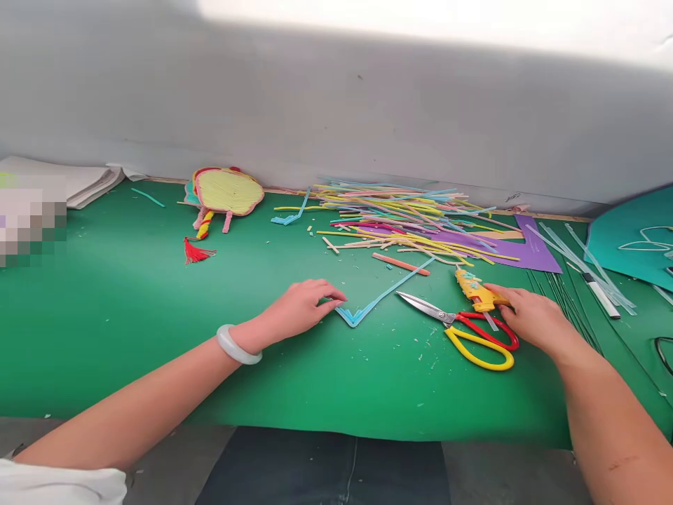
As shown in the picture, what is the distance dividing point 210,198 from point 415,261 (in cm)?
47.2

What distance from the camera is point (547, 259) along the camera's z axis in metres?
0.476

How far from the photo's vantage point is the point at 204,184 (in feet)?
1.616

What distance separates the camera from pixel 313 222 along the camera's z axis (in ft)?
1.708

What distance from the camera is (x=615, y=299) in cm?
41.1

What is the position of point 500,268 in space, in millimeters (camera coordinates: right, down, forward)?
(348, 45, 450)

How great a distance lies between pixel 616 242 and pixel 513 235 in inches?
10.54

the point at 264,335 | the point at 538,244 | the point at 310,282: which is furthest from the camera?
the point at 538,244

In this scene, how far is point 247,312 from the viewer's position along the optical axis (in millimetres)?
401

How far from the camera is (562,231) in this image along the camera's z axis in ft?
1.812

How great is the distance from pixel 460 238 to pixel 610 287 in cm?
32.8

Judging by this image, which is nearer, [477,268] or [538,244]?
[477,268]

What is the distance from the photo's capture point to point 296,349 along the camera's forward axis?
0.323m

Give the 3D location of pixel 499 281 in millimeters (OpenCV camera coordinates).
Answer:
(328, 77, 424)

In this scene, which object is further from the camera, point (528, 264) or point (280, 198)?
point (280, 198)

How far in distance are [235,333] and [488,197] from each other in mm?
729

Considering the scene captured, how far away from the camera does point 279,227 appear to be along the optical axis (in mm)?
506

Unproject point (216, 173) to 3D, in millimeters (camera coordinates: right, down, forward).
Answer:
(-266, -233, 509)

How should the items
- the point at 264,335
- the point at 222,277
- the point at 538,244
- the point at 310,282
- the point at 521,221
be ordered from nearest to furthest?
the point at 264,335
the point at 310,282
the point at 222,277
the point at 538,244
the point at 521,221

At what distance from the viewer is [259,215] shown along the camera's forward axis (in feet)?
1.761

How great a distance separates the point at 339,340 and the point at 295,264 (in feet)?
0.650

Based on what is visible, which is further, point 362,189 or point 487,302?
point 362,189

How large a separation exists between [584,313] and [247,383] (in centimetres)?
59.7
